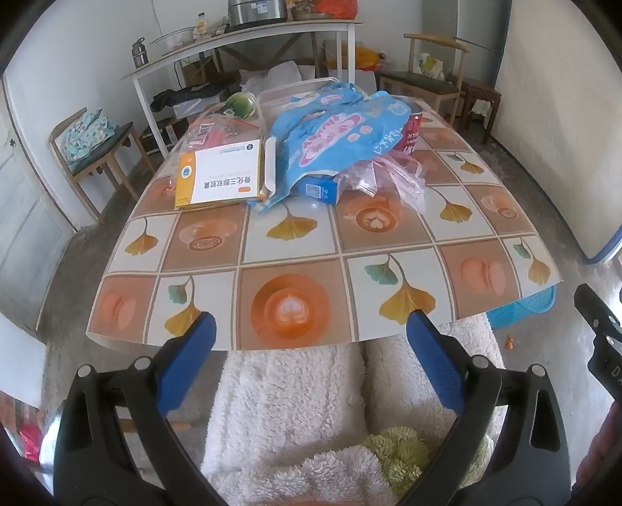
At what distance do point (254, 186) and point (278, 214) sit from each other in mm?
42

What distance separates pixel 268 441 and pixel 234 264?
17.9 cm

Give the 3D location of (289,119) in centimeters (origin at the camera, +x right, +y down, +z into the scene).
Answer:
(-3.0, -16.9, 28.1)

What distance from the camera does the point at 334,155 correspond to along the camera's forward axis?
21.8 centimetres

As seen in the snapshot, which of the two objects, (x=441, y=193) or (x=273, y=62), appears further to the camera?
(x=273, y=62)

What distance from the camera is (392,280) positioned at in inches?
8.03

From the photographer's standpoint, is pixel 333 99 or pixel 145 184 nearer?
pixel 333 99

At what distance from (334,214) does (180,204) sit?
188 millimetres

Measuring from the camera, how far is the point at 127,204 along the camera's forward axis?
3.756 ft

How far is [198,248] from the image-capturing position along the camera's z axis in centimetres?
24.3

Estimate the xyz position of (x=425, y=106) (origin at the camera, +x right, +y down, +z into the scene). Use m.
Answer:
(0.299, -0.375, 0.502)

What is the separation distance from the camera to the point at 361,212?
259 millimetres

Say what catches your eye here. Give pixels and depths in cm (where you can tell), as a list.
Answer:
- white side table [259, 31]
- patterned table [296, 249]: 23.3 cm
- crumpled blue plastic bag [334, 132]: 22.5 cm
- red can [410, 130]: 25.6 cm
- small blue carton [321, 189]: 25.5 cm

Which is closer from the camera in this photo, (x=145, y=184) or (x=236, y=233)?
(x=236, y=233)

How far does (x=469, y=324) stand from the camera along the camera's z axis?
180 mm

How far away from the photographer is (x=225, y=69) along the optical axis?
5.467ft

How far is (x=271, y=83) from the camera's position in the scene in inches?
49.40

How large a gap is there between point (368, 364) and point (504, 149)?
1.980m
